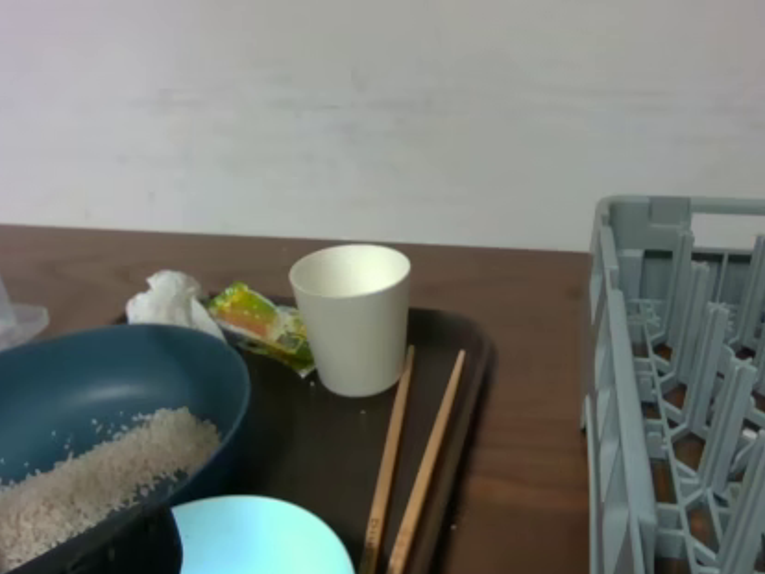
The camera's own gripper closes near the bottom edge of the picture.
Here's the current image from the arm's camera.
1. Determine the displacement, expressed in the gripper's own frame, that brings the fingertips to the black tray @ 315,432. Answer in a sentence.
You'd move 3.7 inches to the left, 5.5 inches down and 9.3 inches forward.
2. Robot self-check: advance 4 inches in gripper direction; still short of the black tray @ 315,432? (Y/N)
Y
